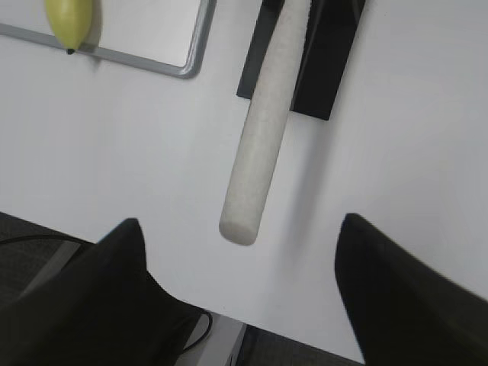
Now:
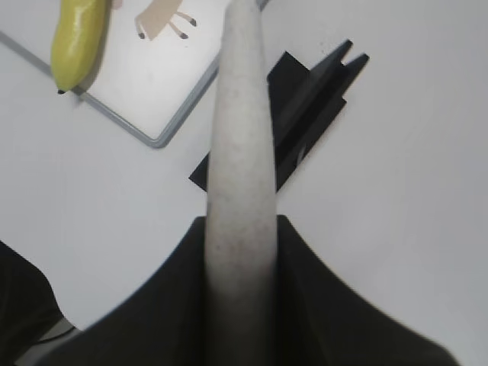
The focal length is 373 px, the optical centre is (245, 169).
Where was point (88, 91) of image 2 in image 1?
[99, 45]
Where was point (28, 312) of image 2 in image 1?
[158, 322]
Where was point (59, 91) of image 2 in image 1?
[68, 52]
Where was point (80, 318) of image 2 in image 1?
[185, 288]
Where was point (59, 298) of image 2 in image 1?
[158, 274]
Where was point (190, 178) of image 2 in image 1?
[237, 94]
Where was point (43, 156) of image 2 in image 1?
[86, 134]
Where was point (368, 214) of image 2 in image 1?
[472, 45]
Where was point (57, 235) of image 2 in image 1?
[130, 209]
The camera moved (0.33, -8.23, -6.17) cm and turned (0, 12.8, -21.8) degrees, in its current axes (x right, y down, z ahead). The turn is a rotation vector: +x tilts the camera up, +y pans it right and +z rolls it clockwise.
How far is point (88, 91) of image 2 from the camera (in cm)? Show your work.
Same point in image 1: (99, 45)
Lens distortion: small
Without the rotation = (99, 45) rotated by (0, -12.8, 21.8) degrees = (60, -35)
Shift in y = -35 - 91 = -126 px
Pixels from centre = -35 - 169 = -204 px
Depth = (focal length * move down - pixels from centre * move ahead) / shift = (373 * (-8.23) - (-204) * (-6.17)) / (-126) = (-3069.79 - 1258.68) / (-126) = -4328.47 / (-126) = 34.4 cm
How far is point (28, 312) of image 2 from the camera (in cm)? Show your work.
Same point in image 1: (158, 322)
Lens distortion: small
Without the rotation = (158, 322) rotated by (0, -12.8, 21.8) degrees = (7, 273)
Shift in y = 273 - 312 = -39 px
Pixels from centre = 273 - 169 = 104 px
Depth = (focal length * move down - pixels from centre * move ahead) / shift = (373 * (-8.23) - 104 * (-6.17)) / (-39) = (-3069.79 - (-641.68)) / (-39) = -2428.11 / (-39) = 62.3 cm
